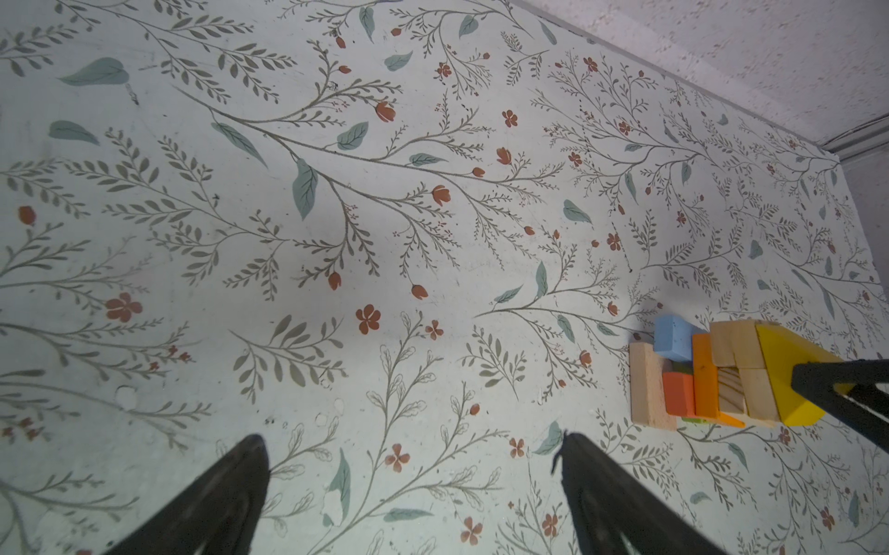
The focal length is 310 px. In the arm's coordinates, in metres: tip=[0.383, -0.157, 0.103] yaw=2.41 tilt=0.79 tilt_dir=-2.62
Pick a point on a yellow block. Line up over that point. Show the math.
Yellow block: pixel (788, 351)
Going straight down, the gripper lands at: (365, 413)
Gap right in the picture ≈ 0.268 m
Gap up in the picture ≈ 0.032 m
Picture right, in the arm's axes = (cos(yaw), sin(yaw)) = (cos(2.41), sin(2.41)) = (-0.744, 0.668)
Picture up, in the arm's axes = (-sin(yaw), cos(yaw)) = (-0.668, -0.744)
Move = gap right * picture right + gap up * picture up = 0.268 * (-0.744, 0.668) + 0.032 * (-0.668, -0.744) = (-0.221, 0.155) m
Target = tip + move = (0.383, -0.157) + (-0.221, 0.155) = (0.162, -0.002) m
Distance to move = sqrt((-0.221)^2 + 0.155^2) = 0.270 m
Lined up before the move (within 0.02 m)? 0.270 >= 0.02, so no
